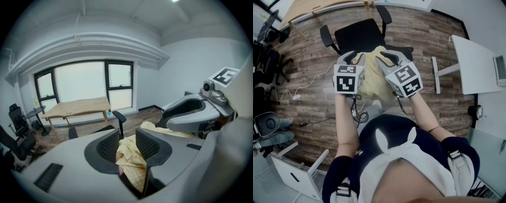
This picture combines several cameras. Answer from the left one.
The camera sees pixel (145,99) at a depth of two hundred forty-two centimetres.
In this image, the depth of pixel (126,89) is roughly two hundred twenty-four centimetres.
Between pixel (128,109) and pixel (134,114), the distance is thirty-two centimetres.
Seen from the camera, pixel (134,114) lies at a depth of two hundred twenty-six centimetres.
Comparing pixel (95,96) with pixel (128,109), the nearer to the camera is pixel (95,96).
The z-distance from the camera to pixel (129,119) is one hundred ninety-nine centimetres.
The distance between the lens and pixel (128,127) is one hundred sixty-six centimetres.
